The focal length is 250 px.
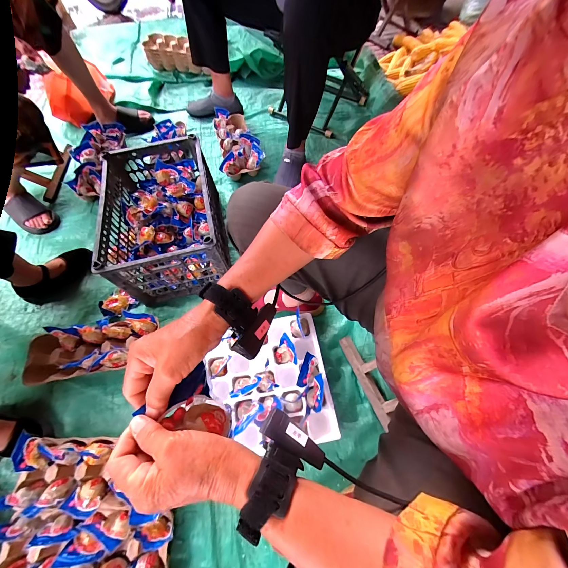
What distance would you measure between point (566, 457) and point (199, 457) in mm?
256

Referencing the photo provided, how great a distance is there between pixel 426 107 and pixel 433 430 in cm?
28.5

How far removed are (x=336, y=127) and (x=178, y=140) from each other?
891 millimetres

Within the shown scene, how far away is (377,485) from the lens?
0.304 m

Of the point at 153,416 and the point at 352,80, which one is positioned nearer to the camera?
the point at 153,416

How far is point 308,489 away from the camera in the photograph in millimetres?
231

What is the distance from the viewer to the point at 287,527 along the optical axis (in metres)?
0.205

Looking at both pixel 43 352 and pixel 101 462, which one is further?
pixel 43 352

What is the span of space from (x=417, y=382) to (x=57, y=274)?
112.7 cm

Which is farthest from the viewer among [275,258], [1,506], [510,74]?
[1,506]

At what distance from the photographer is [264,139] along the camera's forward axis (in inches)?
53.60

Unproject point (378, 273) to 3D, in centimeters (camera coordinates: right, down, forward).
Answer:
(14.7, -1.6, 39.4)

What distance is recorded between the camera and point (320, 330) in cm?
79.1

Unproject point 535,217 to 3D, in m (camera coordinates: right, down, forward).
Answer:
(0.160, -0.042, 0.161)

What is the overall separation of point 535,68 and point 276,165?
3.930ft

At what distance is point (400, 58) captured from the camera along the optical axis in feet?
4.747

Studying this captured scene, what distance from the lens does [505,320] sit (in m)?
0.159

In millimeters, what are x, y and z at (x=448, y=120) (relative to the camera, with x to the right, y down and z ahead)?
(113, -112, 174)

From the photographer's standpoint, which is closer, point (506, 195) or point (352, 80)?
point (506, 195)

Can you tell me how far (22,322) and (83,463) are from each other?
0.560m

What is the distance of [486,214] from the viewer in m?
0.191

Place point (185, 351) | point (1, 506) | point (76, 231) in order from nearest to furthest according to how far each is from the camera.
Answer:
point (185, 351) → point (1, 506) → point (76, 231)

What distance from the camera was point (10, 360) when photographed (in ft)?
2.706
